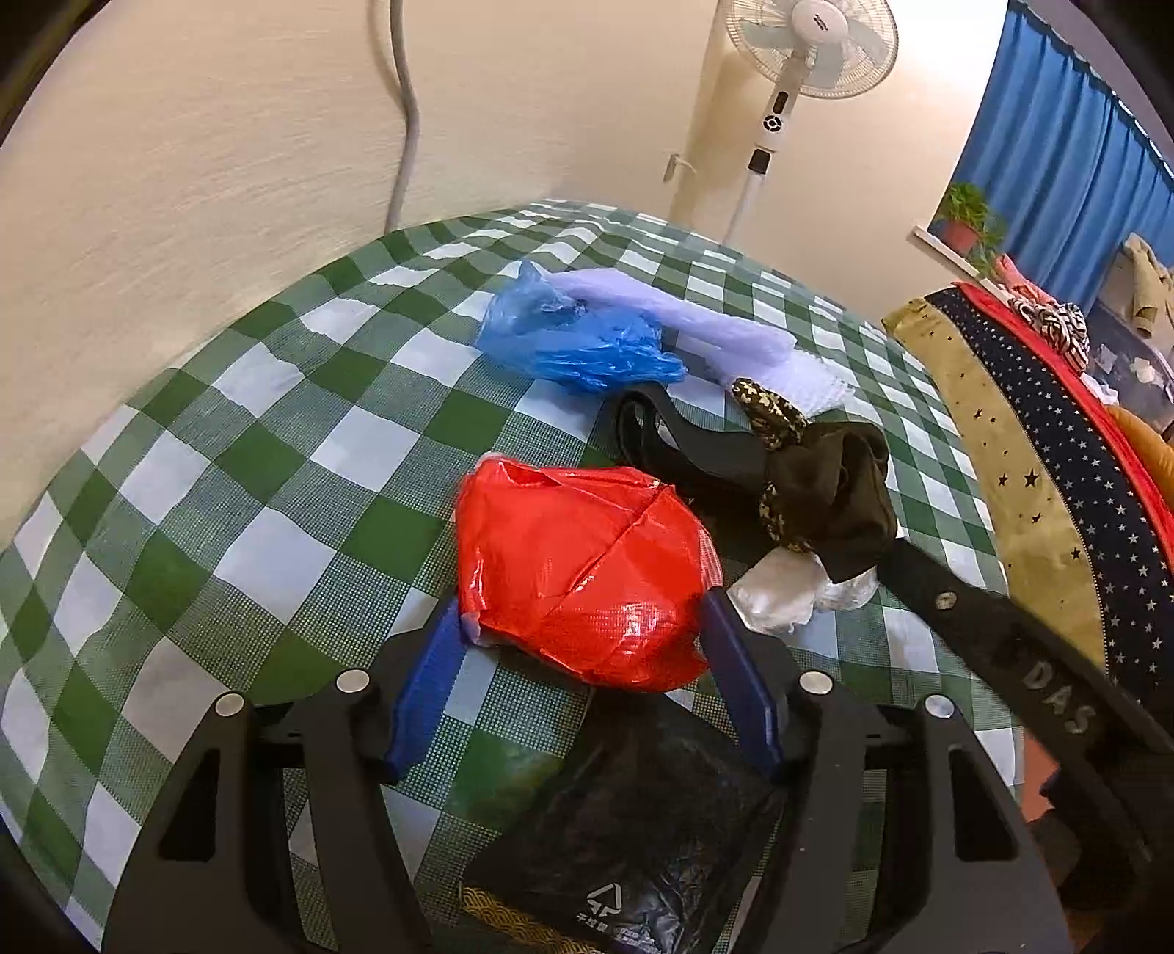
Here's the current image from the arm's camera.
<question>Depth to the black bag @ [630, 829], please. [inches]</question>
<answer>Approximately 3.6 inches.</answer>
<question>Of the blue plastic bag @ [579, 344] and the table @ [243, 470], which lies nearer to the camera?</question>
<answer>Pretty sure it's the table.</answer>
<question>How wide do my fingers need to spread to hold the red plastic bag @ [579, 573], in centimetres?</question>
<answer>The red plastic bag @ [579, 573]: about 7.0 centimetres.</answer>
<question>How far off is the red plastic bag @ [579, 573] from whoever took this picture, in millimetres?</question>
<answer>Roughly 112 millimetres.</answer>
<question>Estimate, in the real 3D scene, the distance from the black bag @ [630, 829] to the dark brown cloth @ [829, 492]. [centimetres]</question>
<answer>Close to 11.1 centimetres.</answer>
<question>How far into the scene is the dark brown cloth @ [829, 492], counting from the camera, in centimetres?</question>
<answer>Somewhere near 12.2 centimetres.</answer>
